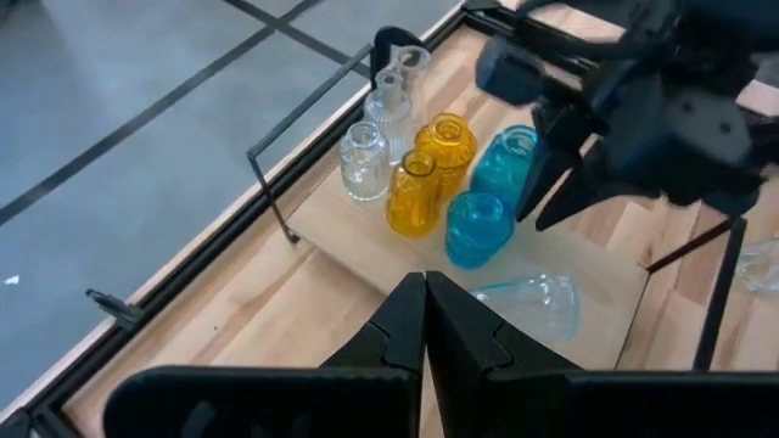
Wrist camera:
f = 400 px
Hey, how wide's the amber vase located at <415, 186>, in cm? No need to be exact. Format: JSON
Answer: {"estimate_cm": 6}
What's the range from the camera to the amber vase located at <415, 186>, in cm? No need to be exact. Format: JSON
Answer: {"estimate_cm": 41}
